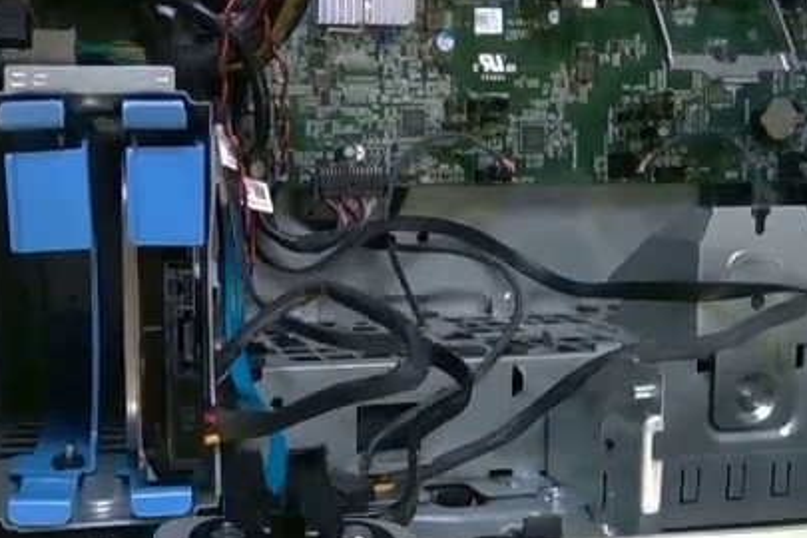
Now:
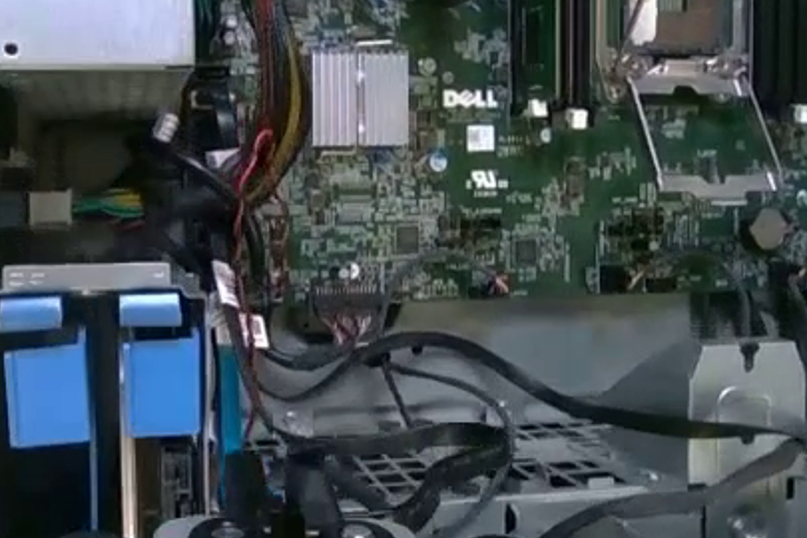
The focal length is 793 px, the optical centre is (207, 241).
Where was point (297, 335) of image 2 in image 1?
[302, 223]
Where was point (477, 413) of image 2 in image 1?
[483, 305]
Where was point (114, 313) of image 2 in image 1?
[117, 122]
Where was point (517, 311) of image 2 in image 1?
[522, 201]
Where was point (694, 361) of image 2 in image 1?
[704, 225]
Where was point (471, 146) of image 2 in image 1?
[478, 28]
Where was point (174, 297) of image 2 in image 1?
[178, 103]
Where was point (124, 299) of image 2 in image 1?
[127, 103]
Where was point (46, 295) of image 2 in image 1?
[49, 98]
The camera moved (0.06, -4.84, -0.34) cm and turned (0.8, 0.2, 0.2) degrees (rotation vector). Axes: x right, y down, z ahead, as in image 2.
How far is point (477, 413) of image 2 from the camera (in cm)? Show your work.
Same point in image 1: (483, 305)
Lens distortion: small
Corrected for the turn = (483, 305) rotated by (-0.8, -0.2, -0.2) degrees = (480, 315)
Shift in y = 315 − 413 = -98 px
Pixels from centre = 315 − 241 = 74 px
Depth = (focal length × move down − pixels from centre × move ahead) ÷ shift = (793 × (-4.84) − 74 × (-0.34)) ÷ (-98) = (-3838.12 − (-25.16)) ÷ (-98) = -3812.96 ÷ (-98) = 38.9 cm
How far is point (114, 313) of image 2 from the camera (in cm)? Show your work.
Same point in image 1: (117, 122)
Lens distortion: small
Corrected for the turn = (117, 122) rotated by (-0.8, -0.2, -0.2) degrees = (114, 134)
Shift in y = 134 − 313 = -179 px
Pixels from centre = 134 − 241 = -107 px
Depth = (focal length × move down − pixels from centre × move ahead) ÷ shift = (793 × (-4.84) − (-107) × (-0.34)) ÷ (-179) = (-3838.12 − 36.38) ÷ (-179) = -3874.5 ÷ (-179) = 21.6 cm
